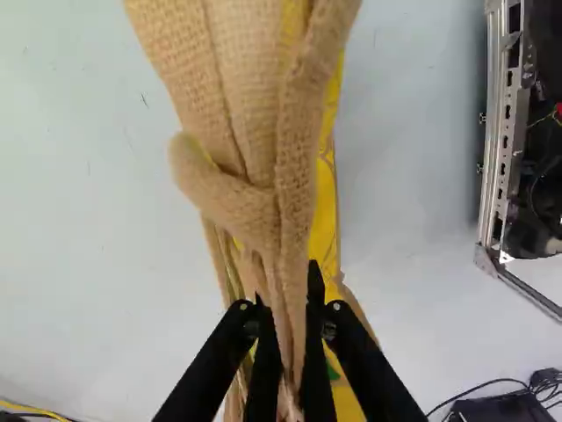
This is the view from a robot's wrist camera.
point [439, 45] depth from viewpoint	335 millimeters.
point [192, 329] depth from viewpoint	572 millimeters.
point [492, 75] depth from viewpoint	324 millimeters.
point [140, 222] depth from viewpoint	438 millimeters.
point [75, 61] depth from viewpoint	312 millimeters.
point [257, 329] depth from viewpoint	124 millimeters.
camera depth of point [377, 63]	340 millimeters.
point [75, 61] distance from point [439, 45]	588 millimeters.
